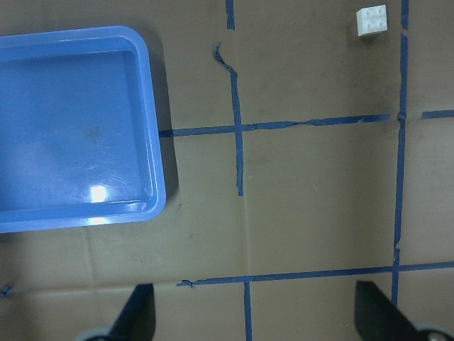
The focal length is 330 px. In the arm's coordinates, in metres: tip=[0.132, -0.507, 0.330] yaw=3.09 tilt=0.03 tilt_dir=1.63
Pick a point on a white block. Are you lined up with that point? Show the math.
White block: pixel (371, 18)
Spot straight below the gripper: (236, 178)
Offset right in the image ~ 0.176 m
Offset up in the image ~ 0.211 m
Image right, in the arm's axes = (cos(yaw), sin(yaw)) = (cos(3.09), sin(3.09)) = (-0.999, 0.052)
Image up, in the arm's axes = (-sin(yaw), cos(yaw)) = (-0.052, -0.999)
Move = offset right * image right + offset up * image up = 0.176 * (-0.999, 0.052) + 0.211 * (-0.052, -0.999) = (-0.187, -0.202) m
Target = tip + move = (0.132, -0.507) + (-0.187, -0.202) = (-0.055, -0.709) m
Length of the move = sqrt((-0.187)**2 + (-0.202)**2) = 0.275 m
Lined up (within 0.02 m)? 0.275 >= 0.02, so no
